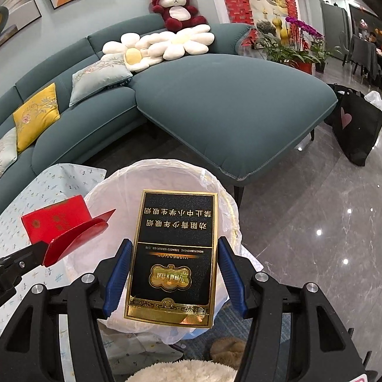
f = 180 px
- depth to the cigarette carton at pixel <176, 252>: 109 millimeters
- distance camera to point <72, 297>: 54 millimeters
- camera proximity point <37, 207> vs point <197, 196>: point <197, 196>
- deeper of point <158, 136> and point <116, 326>: point <158, 136>
- closer one (point <88, 128>, point <121, 146>): point <88, 128>
